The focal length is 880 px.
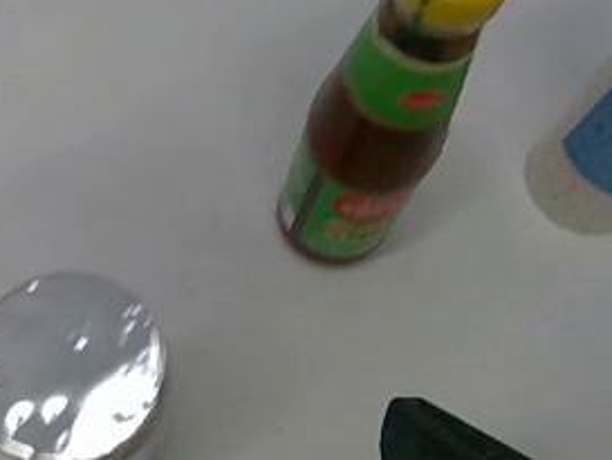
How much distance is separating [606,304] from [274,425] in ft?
0.55

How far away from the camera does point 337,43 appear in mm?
471

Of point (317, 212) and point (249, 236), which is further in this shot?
point (249, 236)

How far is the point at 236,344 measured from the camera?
1.309ft

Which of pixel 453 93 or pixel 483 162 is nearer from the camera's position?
pixel 453 93

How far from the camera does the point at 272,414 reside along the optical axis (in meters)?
0.39

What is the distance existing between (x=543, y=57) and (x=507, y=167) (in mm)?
68

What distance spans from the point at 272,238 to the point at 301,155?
67 mm

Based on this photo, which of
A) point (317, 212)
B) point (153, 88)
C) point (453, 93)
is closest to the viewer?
point (453, 93)

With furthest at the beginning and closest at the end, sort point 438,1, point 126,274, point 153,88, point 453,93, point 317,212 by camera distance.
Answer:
point 153,88 → point 126,274 → point 317,212 → point 453,93 → point 438,1

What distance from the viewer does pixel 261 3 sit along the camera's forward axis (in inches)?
18.64

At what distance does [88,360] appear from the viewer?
0.24 metres

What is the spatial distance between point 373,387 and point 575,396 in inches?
3.63

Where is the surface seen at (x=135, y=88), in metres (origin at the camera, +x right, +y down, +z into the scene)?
(-0.086, -0.071, 0.442)

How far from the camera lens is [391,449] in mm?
147

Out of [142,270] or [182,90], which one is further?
[182,90]

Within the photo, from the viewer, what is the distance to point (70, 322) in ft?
0.79

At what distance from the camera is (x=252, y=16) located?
469mm

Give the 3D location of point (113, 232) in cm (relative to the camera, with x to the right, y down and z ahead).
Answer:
(-9.1, 0.1, 41.0)

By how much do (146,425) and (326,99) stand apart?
5.62 inches

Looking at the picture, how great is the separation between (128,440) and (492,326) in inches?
9.10

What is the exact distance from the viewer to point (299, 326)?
408 millimetres

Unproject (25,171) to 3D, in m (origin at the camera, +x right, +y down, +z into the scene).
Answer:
(-0.136, -0.029, 0.415)
